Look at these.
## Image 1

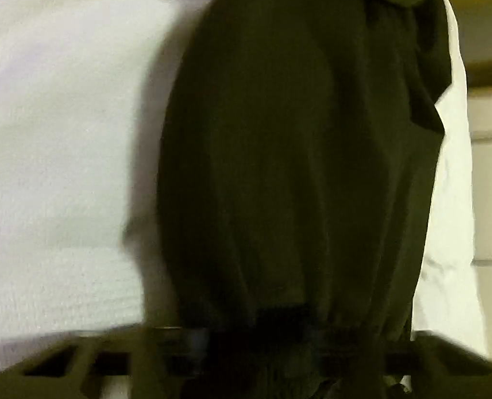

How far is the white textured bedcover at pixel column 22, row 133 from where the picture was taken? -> 105 mm
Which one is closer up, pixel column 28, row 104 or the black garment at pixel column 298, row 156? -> pixel column 28, row 104
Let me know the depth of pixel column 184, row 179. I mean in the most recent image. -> 126 mm
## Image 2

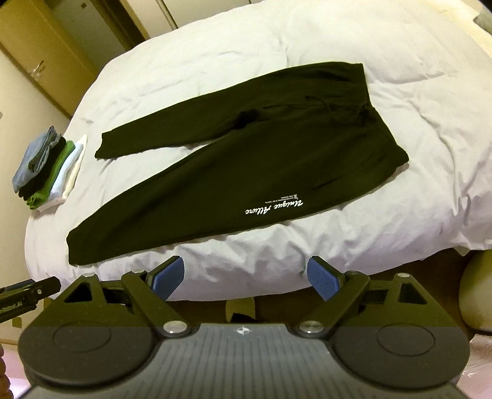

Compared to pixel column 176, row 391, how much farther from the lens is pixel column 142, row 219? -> 463 mm
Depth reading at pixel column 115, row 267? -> 493 mm
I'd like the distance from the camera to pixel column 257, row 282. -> 444 mm
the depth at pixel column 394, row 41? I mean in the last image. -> 467 mm
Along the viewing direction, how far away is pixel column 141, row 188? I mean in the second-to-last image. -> 130 mm
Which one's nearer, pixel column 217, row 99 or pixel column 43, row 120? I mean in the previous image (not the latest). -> pixel column 43, row 120
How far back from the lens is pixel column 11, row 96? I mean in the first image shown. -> 101 mm
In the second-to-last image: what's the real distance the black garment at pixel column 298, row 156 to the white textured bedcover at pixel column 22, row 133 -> 108 mm
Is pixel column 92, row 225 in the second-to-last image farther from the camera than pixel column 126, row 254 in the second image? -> no
